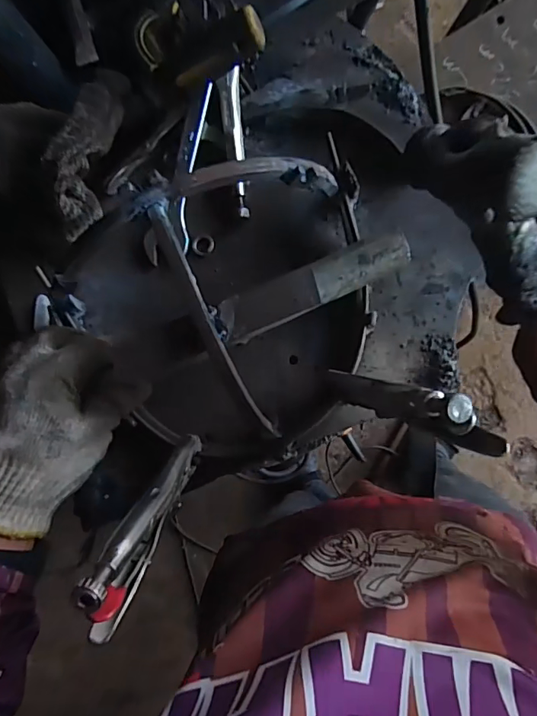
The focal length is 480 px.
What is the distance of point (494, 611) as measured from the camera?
0.25 meters

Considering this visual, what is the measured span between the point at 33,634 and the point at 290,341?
0.933 ft

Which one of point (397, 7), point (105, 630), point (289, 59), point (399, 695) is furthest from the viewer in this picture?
point (397, 7)

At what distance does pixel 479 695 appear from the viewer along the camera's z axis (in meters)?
0.20

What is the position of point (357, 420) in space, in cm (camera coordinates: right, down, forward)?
(7.5, 5.3, 40.1)

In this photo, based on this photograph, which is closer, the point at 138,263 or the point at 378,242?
the point at 378,242

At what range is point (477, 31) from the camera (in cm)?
73.9

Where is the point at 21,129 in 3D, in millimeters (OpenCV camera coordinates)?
(-197, -180, 406)

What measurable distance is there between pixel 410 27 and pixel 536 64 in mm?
713

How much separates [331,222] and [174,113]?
16.0cm

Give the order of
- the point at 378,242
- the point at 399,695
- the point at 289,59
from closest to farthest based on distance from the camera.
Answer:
the point at 399,695
the point at 378,242
the point at 289,59

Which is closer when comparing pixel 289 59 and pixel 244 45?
pixel 244 45

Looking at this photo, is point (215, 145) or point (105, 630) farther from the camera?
point (215, 145)

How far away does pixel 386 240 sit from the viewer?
14.14 inches

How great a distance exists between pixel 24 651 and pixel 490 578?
0.958 feet

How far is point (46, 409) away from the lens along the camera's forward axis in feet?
1.05

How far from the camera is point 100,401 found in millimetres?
352

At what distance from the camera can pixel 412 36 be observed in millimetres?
1303

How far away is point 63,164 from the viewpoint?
1.198 feet

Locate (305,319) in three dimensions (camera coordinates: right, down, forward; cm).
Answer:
(3.1, -3.1, 41.1)

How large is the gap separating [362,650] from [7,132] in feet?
1.44

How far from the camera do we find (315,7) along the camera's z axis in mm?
482

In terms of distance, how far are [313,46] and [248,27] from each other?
102 mm
